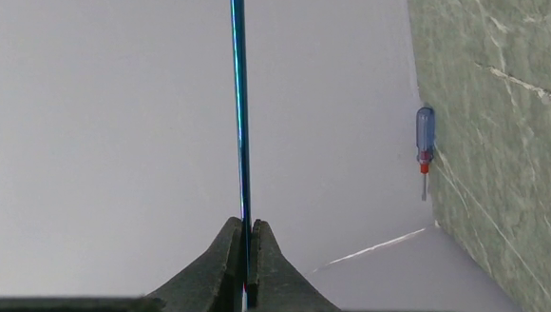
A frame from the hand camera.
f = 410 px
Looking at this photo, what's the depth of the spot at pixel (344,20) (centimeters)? The spot at pixel (344,20) sits about 47.2 centimeters away.
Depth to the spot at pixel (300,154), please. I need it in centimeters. That's 54.0 centimeters.
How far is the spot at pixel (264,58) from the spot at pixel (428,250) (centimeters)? Roughly 38.0 centimeters in a straight line.
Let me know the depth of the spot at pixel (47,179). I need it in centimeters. Depth: 48.0 centimeters.
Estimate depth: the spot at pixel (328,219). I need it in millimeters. That's 601 millimeters.
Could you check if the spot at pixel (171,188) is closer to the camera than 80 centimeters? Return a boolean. True
